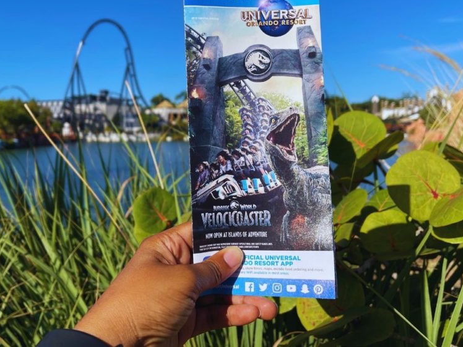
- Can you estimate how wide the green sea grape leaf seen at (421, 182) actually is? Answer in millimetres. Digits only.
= 140
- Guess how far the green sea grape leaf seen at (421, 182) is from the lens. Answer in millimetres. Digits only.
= 1062
